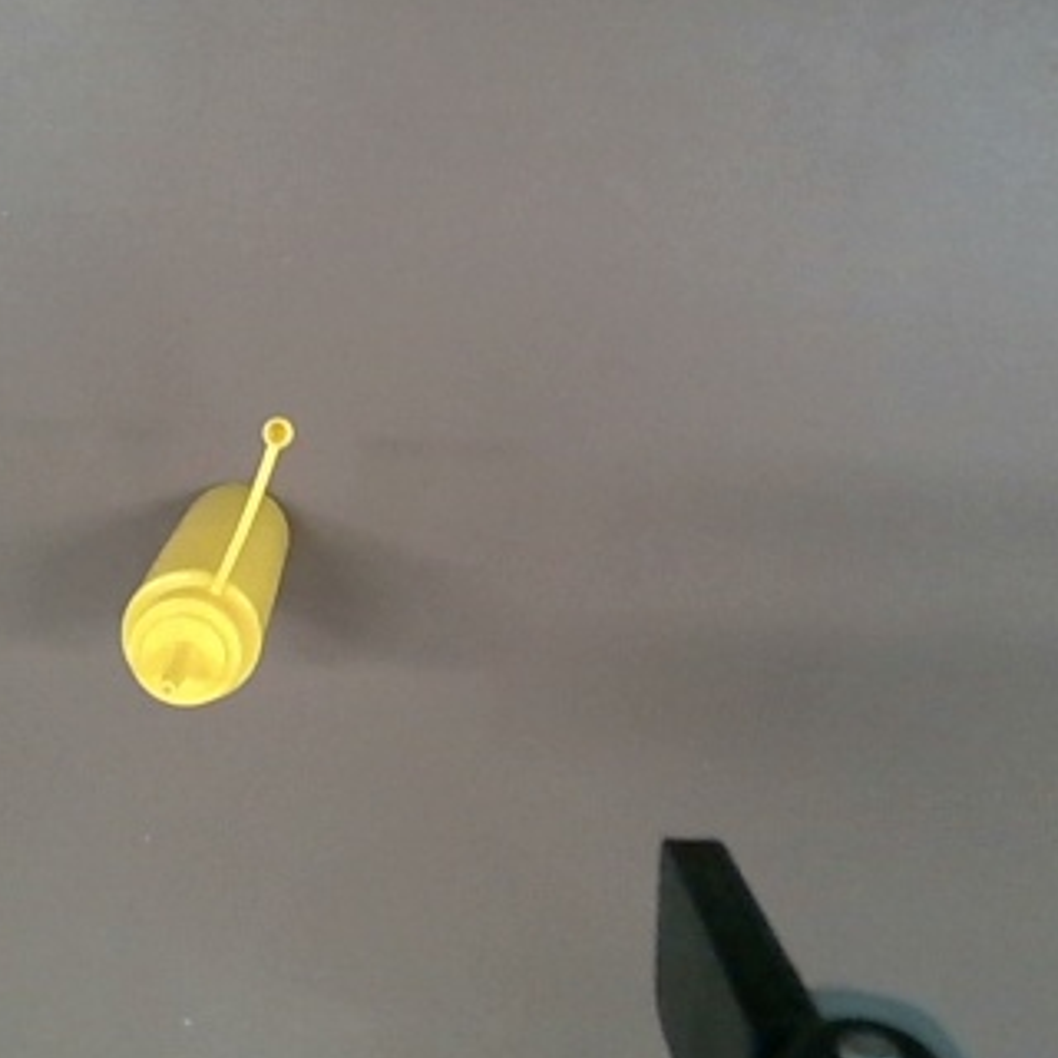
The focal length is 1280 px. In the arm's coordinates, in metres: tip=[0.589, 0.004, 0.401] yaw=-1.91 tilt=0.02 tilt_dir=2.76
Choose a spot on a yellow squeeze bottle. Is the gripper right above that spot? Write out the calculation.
Yellow squeeze bottle: pixel (196, 613)
Spot straight below the gripper: (346, 417)
Error right in the picture ≈ -0.047 m
Error up in the picture ≈ -0.043 m
Picture right, in the arm's axes = (cos(yaw), sin(yaw)) = (cos(-1.91), sin(-1.91)) = (-0.333, -0.943)
Picture up, in the arm's axes = (-sin(yaw), cos(yaw)) = (0.943, -0.333)
Move = error right × picture right + error up × picture up = -0.047 × (-0.333, -0.943) + (-0.043) × (0.943, -0.333) = (-0.025, 0.059) m
Goal = tip + move = (0.589, 0.004) + (-0.025, 0.059) = (0.564, 0.063) m
Distance to move = √((-0.025)² + 0.059²) = 0.064 m
Lined up (within 0.02 m)? 0.064 ≥ 0.02, so no
